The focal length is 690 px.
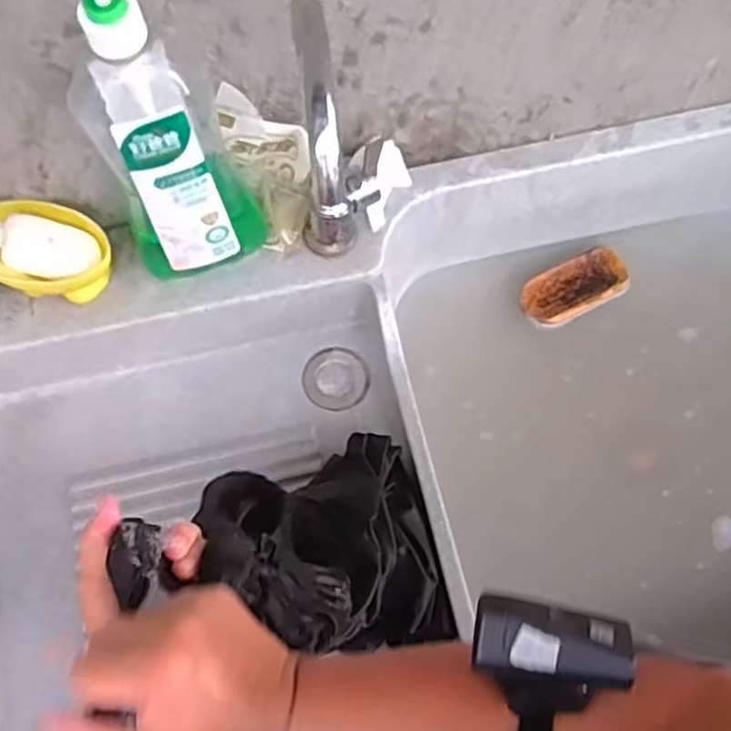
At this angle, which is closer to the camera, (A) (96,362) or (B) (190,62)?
(B) (190,62)

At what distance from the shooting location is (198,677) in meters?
0.29

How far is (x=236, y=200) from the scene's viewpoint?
2.004 ft

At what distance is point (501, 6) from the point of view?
56.9 cm

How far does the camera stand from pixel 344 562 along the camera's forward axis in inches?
19.63

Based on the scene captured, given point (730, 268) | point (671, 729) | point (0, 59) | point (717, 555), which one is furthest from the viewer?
point (730, 268)

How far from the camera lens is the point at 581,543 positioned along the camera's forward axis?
2.202ft

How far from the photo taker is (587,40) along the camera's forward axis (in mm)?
610

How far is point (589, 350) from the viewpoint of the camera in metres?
0.75

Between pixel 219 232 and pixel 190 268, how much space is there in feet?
0.17

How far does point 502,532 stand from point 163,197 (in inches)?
16.81

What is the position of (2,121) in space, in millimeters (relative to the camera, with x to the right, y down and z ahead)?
(-261, -165, 561)

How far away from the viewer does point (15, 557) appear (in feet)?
2.05

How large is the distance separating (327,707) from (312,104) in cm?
30.9

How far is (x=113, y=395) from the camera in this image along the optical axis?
700 mm

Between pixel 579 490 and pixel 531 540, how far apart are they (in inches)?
2.89

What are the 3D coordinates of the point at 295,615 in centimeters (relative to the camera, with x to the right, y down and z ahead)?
(-4.5, 16.3, 42.1)

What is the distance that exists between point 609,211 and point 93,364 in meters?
0.55

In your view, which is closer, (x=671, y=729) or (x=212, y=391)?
(x=671, y=729)

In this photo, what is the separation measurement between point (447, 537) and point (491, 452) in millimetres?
152

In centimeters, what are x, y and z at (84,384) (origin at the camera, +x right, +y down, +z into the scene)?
(-27.4, 2.9, 70.2)

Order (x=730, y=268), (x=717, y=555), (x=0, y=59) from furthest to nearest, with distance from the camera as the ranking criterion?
(x=730, y=268) > (x=717, y=555) > (x=0, y=59)

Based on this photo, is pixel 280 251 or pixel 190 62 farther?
pixel 280 251
